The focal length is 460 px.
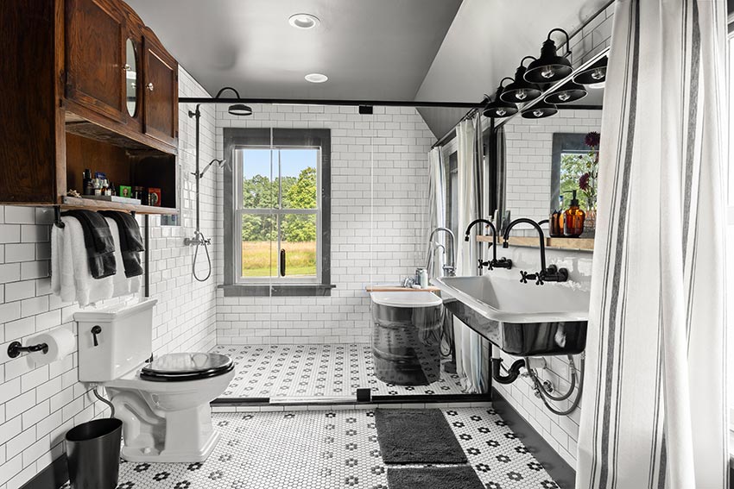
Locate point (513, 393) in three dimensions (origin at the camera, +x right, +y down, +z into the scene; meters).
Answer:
(0.94, 0.96, 2.96)

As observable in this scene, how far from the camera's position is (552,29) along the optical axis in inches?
88.4

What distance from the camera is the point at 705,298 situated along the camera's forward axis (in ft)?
4.13

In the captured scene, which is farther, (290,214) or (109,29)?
(290,214)

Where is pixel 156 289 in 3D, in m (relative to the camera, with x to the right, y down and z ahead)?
(-1.42, 0.30, 3.10)

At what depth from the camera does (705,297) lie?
1.26m

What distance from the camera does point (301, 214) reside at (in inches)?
125

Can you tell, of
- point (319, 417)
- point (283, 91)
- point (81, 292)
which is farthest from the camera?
point (283, 91)

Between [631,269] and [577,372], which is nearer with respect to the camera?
[631,269]

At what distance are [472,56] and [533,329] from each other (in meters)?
1.92

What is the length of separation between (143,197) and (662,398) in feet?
8.94

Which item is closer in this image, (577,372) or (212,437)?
(577,372)

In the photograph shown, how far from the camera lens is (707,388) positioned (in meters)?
1.26

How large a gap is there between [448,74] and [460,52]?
35cm

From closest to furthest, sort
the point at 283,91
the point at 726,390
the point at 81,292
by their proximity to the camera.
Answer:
the point at 726,390
the point at 81,292
the point at 283,91

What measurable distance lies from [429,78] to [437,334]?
1.97 metres

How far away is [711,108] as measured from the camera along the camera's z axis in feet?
4.10

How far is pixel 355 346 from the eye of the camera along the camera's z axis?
3285 mm

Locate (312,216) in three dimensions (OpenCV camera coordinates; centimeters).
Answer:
(-38, -19, 320)

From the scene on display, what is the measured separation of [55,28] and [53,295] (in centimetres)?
119

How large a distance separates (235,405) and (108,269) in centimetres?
145

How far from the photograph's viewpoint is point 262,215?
3.13m

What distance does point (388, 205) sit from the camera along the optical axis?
3.27m
